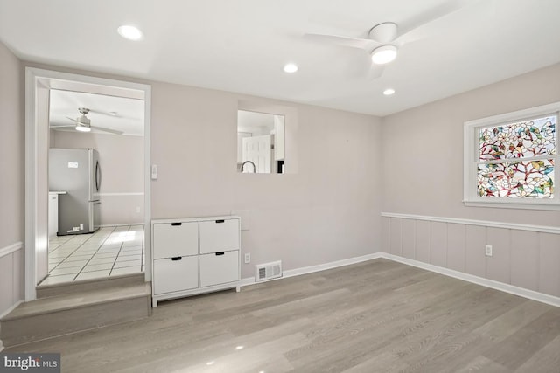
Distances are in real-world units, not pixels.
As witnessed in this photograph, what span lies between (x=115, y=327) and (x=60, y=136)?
5.82 m

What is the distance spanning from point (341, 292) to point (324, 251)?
91cm

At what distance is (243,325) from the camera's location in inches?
90.4

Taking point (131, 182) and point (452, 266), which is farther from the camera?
point (131, 182)

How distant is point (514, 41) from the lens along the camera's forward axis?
7.02ft

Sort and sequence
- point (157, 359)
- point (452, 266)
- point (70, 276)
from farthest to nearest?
point (452, 266), point (70, 276), point (157, 359)

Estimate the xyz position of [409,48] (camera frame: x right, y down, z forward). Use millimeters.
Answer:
(1120, -1192, 2248)

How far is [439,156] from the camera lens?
3586 millimetres

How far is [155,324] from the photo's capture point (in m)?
2.33

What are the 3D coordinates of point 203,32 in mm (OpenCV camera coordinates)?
(-590, -1186, 2008)

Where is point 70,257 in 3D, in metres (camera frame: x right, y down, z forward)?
(-2.82, 0.95, 3.51)

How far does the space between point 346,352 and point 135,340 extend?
1.66m

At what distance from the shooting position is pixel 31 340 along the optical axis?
6.84ft

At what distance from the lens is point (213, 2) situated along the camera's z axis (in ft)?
5.51

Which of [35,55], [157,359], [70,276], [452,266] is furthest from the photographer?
[452,266]

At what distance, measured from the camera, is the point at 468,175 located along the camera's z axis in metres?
3.27

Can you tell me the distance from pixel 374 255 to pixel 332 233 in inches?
39.4

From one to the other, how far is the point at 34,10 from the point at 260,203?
8.47ft

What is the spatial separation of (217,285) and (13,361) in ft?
5.23

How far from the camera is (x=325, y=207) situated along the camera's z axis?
3.90 metres

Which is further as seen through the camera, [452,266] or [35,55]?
[452,266]

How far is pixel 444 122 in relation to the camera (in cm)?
351
